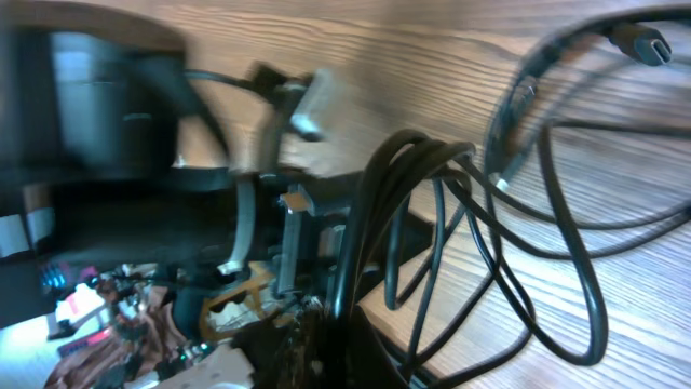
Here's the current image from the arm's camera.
How much farther into the scene does pixel (214, 37) lie than pixel (429, 99)? Answer in m.
=> Pixel (214, 37) is farther by 0.243 metres.
Pixel (645, 53) — depth? Answer in m.
=> I'd estimate 0.198 metres.
How much is the distance from pixel (649, 203) to pixel (214, 37)? Answer in m.
=> Straight line: 0.575 metres.
depth from camera for pixel (551, 230)
Answer in m.
=> Close to 0.265 metres.
Depth reading at pixel (680, 250)? Answer in m.
=> The depth is 0.212 metres.
What's the distance to pixel (649, 203) from the camera position? Answer in m.
=> Somewhere near 0.216 metres.
Between pixel (429, 99) and pixel (551, 230), what's the distance? Answer in m.
=> ~0.144 metres
If I'm looking through this camera, how far away is pixel (112, 150)? Answer in m.
=> About 0.141 metres.
